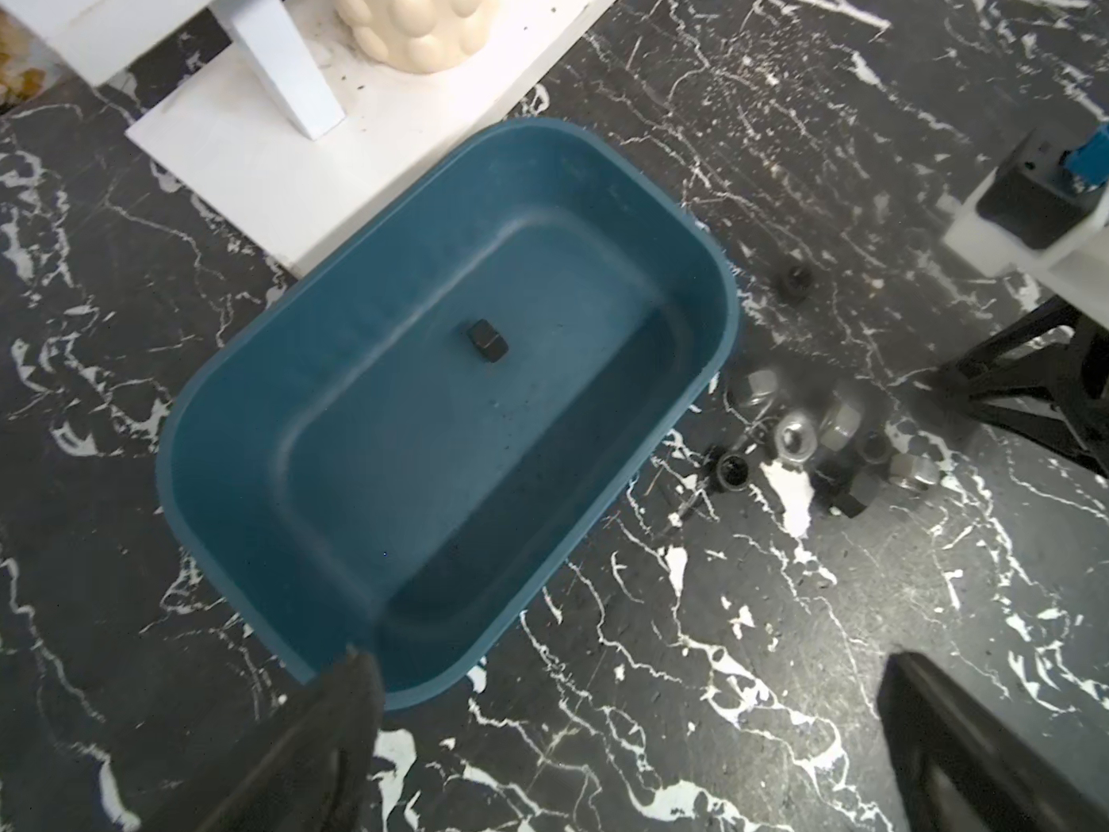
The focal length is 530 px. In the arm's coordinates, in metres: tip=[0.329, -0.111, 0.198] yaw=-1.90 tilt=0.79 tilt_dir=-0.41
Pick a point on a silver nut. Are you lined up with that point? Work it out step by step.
Silver nut: at (912, 473)
Where the gripper would land, going straight down: (604, 606)
Gap right in the image ≈ 0.161 m
Gap up in the image ≈ 0.061 m
Image right, in the arm's axes = (cos(yaw), sin(yaw)) = (cos(-1.90), sin(-1.90)) = (-0.323, -0.946)
Image up, in the arm's axes = (-sin(yaw), cos(yaw)) = (0.946, -0.323)
Move = gap right · image right + gap up · image up = 0.161 · (-0.323, -0.946) + 0.061 · (0.946, -0.323) = (0.006, -0.172) m
New position = tip + move = (0.329, -0.111) + (0.006, -0.172) = (0.335, -0.283) m
Length of the move = √(0.006² + (-0.172)²) = 0.172 m
Lined up (within 0.02 m)? 0.172 ≥ 0.02, so no
